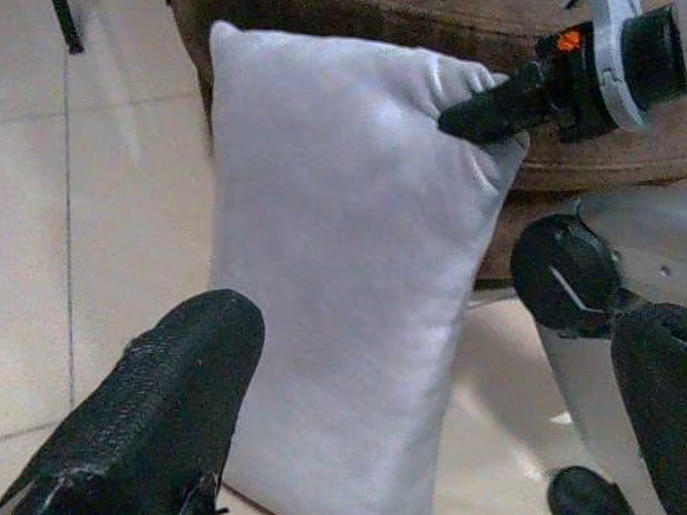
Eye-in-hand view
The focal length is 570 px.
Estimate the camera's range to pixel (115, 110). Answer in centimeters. 92.9 cm
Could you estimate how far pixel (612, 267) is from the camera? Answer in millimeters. 351 mm
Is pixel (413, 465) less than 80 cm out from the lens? yes
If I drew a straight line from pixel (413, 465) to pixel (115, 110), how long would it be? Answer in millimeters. 737 mm
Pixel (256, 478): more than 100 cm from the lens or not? no
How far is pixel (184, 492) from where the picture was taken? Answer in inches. 2.9 in
